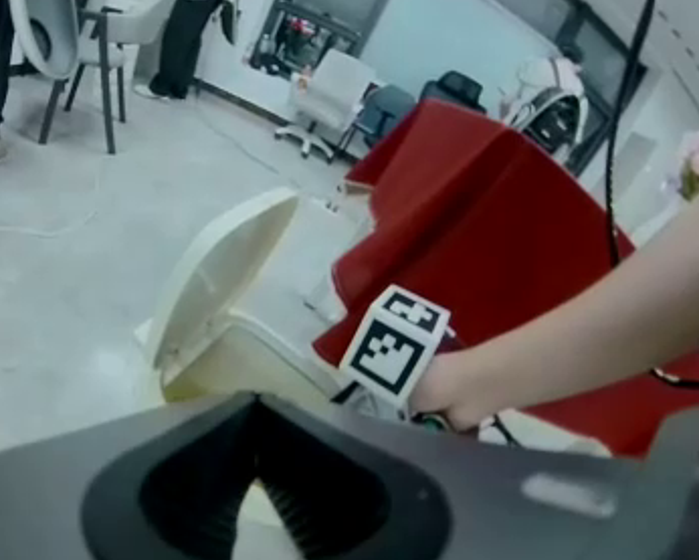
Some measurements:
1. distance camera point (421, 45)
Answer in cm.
Seen from the camera, point (421, 45) lies at a depth of 250 cm.
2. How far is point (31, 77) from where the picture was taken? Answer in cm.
From the lens, point (31, 77) is about 103 cm away.
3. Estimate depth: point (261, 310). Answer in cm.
In camera coordinates, point (261, 310) has a depth of 101 cm.
